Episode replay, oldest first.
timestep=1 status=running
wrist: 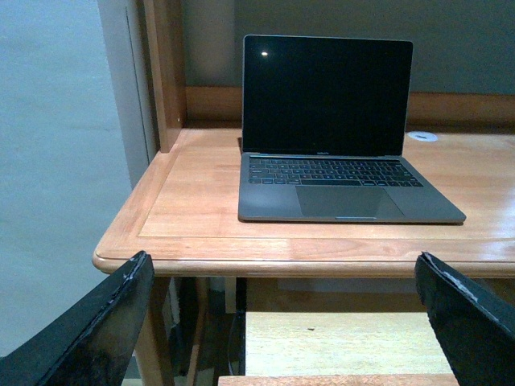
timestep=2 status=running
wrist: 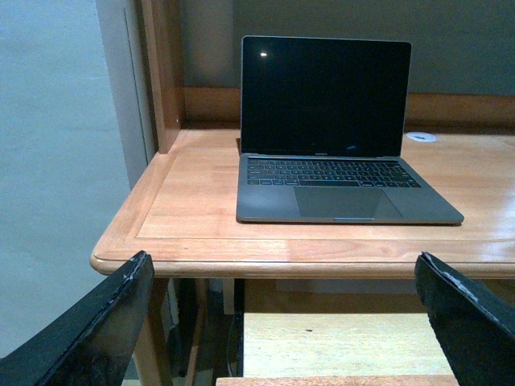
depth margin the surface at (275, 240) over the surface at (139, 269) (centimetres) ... 27.1
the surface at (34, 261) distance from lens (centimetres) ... 72.1
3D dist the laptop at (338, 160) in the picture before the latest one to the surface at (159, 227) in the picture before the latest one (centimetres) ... 32.5
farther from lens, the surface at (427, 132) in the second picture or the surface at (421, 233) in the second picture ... surface at (427, 132) in the second picture
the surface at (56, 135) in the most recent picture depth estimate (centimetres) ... 57.1
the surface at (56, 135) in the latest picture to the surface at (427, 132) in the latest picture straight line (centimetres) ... 76.3
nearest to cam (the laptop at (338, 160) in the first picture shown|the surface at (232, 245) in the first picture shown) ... surface at (232, 245) in the first picture shown
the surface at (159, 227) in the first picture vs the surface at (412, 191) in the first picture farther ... surface at (412, 191) in the first picture
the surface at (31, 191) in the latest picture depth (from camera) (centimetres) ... 62.3
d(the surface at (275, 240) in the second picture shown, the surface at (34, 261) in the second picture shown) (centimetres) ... 64.6
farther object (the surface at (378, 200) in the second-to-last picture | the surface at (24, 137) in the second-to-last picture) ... surface at (24, 137) in the second-to-last picture
